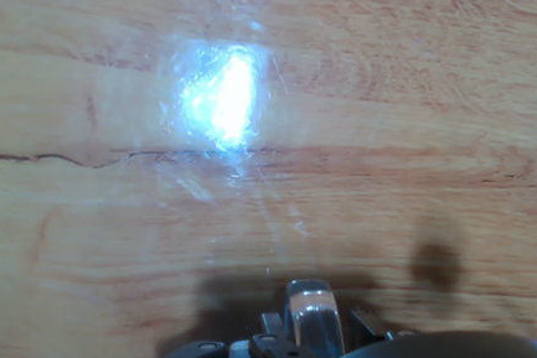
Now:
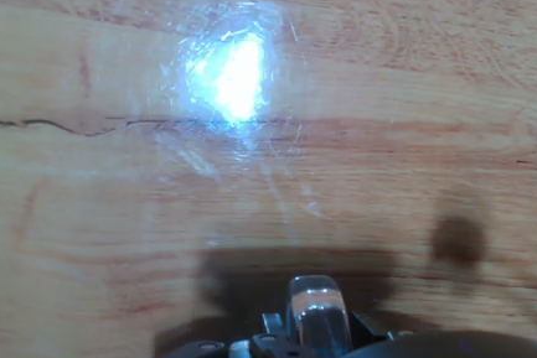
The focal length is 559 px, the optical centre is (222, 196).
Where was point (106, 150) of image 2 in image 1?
[111, 180]
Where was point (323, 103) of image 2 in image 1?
[306, 133]
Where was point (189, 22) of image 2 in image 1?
[184, 64]
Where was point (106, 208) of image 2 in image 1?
[112, 233]
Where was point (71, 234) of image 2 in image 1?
[80, 257]
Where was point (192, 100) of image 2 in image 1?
[189, 133]
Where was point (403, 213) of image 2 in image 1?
[382, 230]
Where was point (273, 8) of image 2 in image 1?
[259, 50]
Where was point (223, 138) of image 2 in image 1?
[217, 166]
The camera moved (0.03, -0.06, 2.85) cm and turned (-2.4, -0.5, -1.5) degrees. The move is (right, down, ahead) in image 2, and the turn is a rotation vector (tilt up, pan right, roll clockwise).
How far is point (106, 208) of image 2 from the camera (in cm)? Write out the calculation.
Match in image 1: (112, 233)
Lens distortion: small
Corrected for the turn = (112, 233) rotated by (2.4, 0.5, 1.5) degrees = (117, 207)
Shift in x = 117 - 106 = 11 px
Pixels from centre = 117 - 222 = -105 px
Depth = (focal length · move right - pixels from centre · move ahead) / shift = (559 · 0.03 - (-105) · 2.85) / 11 = (16.77 - (-299.25)) / 11 = 316.02 / 11 = 28.7 cm
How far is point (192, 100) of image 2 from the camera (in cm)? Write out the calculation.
Match in image 1: (189, 133)
Lens distortion: small
Corrected for the turn = (189, 133) rotated by (2.4, 0.5, 1.5) degrees = (196, 108)
Shift in y = 108 - 100 = 8 px, too small to triangulate
Estimated depth ≈ 27.5 cm
